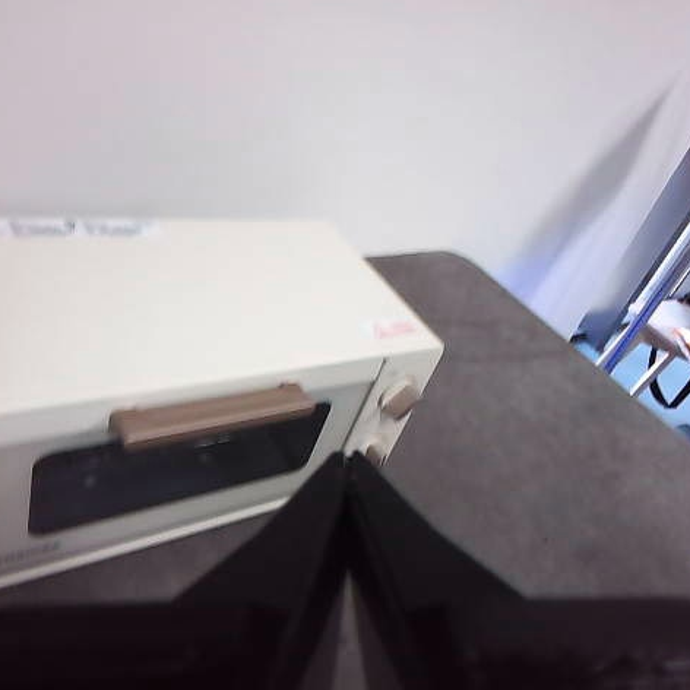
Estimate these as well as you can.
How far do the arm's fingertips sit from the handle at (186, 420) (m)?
0.321
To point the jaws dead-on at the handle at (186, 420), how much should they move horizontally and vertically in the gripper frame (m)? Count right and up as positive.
[-0.103, -0.126]
